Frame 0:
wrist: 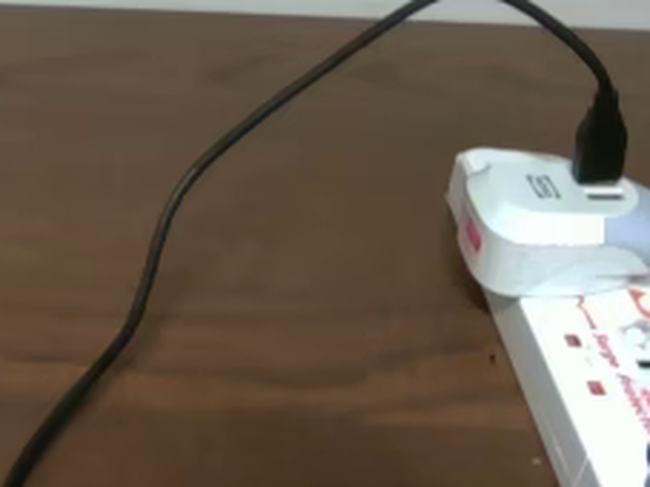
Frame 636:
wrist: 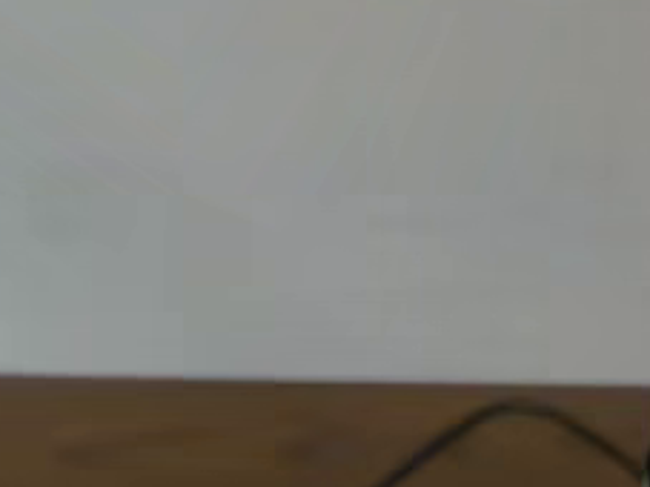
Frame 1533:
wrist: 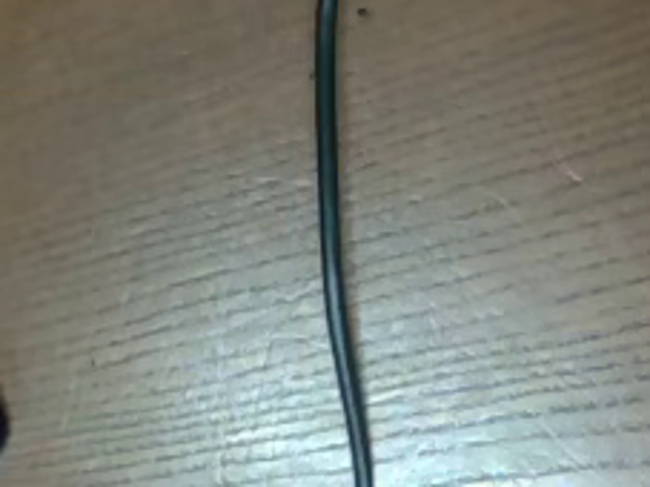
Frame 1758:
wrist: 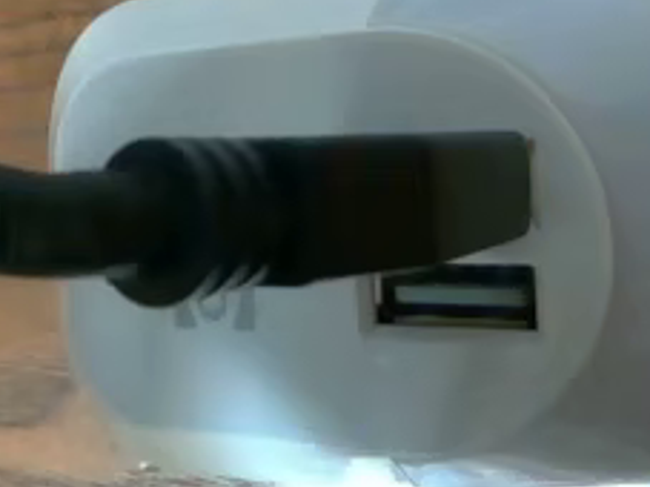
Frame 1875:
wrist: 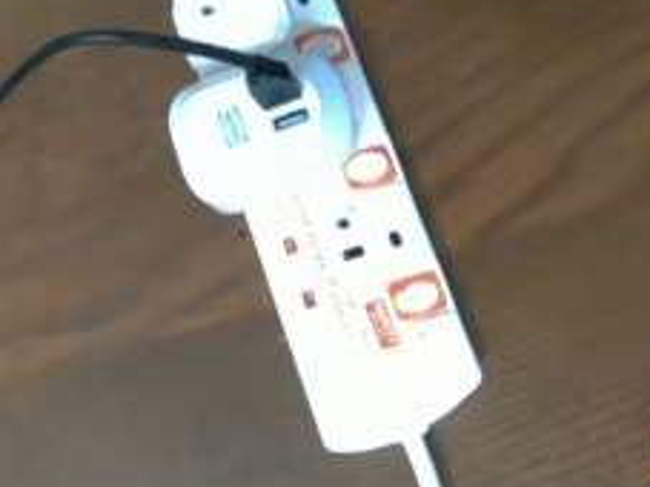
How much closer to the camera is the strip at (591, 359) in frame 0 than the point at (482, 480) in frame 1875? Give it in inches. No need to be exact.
2 inches.
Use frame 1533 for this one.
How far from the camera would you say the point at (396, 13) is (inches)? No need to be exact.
~9 inches.
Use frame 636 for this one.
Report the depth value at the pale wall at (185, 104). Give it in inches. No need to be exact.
~24 inches.
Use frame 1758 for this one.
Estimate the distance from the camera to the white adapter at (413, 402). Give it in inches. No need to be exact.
~3 inches.
